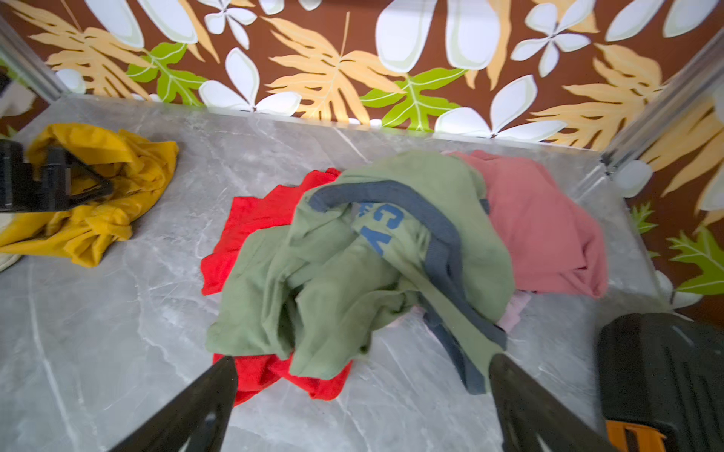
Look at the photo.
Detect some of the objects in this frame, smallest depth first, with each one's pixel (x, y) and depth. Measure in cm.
1. pink cloth: [553, 245]; 30.7 cm
2. pink cloth: [519, 299]; 32.0 cm
3. red cloth: [247, 216]; 36.7 cm

